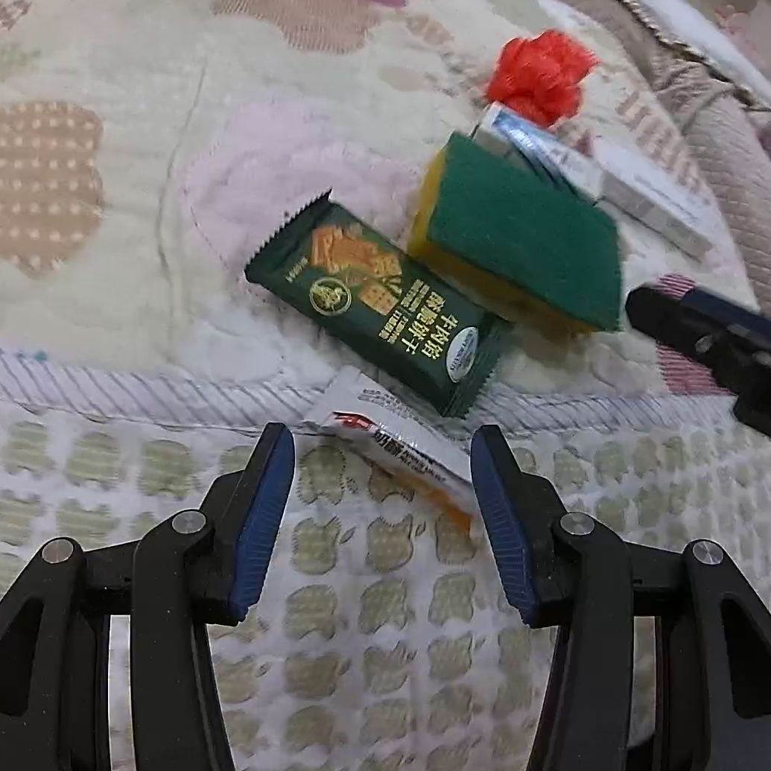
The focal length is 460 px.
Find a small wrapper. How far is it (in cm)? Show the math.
Position in the image: (331, 266)
Edges: (279, 230), (488, 376)
Apparent size = √((488 − 279)² + (376 − 230)²) = 255 px
Real size ≈ 9.4 cm
Depth = focal length × real size / apparent size = 460 × 9.4 / 255 = 17.0 cm
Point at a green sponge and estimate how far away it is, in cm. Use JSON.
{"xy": [489, 225], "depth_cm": 17.8}
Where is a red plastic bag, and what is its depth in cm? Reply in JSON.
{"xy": [538, 74], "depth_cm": 23.1}
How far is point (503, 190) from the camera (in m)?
0.189
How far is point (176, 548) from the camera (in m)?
0.069
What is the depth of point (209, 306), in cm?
15.7
